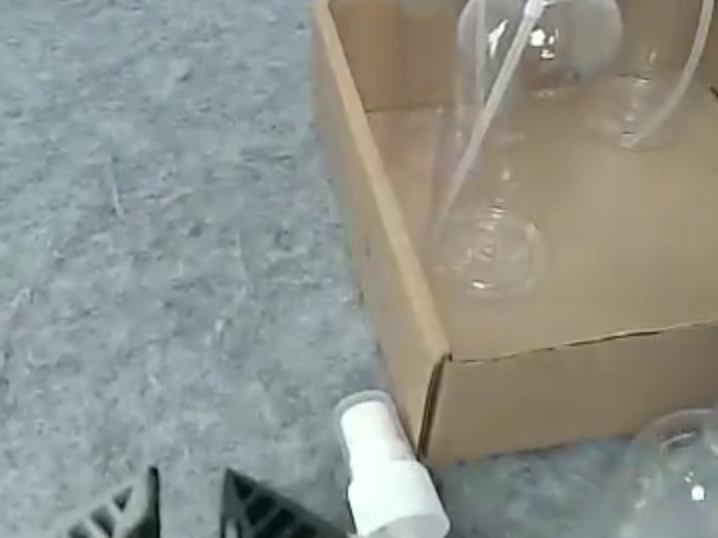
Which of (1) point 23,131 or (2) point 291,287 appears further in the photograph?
(1) point 23,131

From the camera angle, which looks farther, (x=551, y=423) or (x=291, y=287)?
(x=291, y=287)

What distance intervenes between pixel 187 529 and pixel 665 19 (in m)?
0.273

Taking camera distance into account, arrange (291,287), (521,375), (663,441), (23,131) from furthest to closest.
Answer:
(23,131), (291,287), (663,441), (521,375)

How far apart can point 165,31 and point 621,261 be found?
0.234 m

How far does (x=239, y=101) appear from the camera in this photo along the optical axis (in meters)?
0.394

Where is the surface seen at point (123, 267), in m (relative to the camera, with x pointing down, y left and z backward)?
(-0.001, 0.087, -0.327)

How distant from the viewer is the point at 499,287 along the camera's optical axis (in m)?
0.323

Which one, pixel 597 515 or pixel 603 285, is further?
pixel 603 285

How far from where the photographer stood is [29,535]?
251mm

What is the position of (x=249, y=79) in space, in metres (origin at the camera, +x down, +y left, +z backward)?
(-0.084, 0.049, -0.405)

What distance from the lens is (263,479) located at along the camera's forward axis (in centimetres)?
26.7

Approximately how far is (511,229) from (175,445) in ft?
0.485

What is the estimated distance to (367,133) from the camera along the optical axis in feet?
0.981

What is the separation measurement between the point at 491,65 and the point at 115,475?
0.164m

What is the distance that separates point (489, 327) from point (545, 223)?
0.179ft

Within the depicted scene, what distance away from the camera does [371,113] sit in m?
0.382

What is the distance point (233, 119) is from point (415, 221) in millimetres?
97

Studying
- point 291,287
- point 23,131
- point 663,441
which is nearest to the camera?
point 663,441

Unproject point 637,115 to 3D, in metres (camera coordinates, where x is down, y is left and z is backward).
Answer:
(-0.061, -0.110, -0.386)

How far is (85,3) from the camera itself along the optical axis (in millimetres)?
444

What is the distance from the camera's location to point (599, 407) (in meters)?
0.264

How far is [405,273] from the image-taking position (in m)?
0.261
